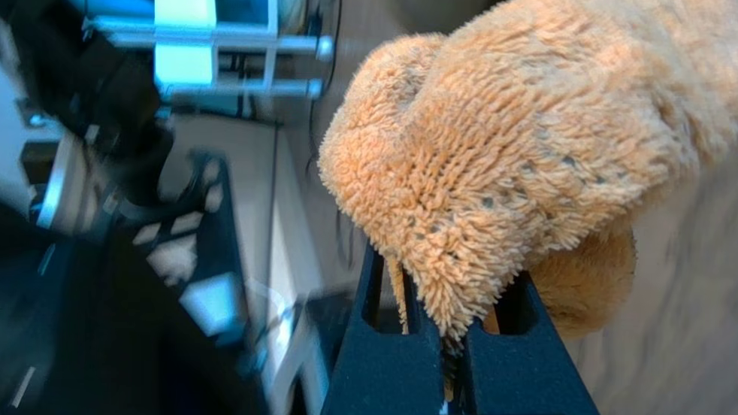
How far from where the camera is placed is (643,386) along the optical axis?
0.388 m

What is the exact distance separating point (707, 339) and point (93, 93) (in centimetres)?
51.1

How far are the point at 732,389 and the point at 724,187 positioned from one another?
13.7 centimetres

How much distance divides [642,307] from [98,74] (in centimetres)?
48.7

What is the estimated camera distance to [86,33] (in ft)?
1.335

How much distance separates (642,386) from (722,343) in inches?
3.47

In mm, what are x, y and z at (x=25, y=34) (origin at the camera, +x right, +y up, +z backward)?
(-256, 130, -373)

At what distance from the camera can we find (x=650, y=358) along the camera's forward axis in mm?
380

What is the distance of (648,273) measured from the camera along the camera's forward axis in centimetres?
37.8

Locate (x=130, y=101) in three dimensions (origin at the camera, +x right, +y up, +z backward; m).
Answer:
(-0.208, 0.092, -0.433)

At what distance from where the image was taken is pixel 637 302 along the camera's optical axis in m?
0.391

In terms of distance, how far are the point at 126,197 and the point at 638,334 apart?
48.2cm

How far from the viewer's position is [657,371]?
14.73 inches

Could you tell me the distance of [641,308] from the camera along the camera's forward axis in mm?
386

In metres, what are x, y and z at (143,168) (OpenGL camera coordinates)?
(-0.213, 0.038, -0.470)

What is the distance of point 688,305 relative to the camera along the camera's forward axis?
34.6 cm

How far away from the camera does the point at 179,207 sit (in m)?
0.513
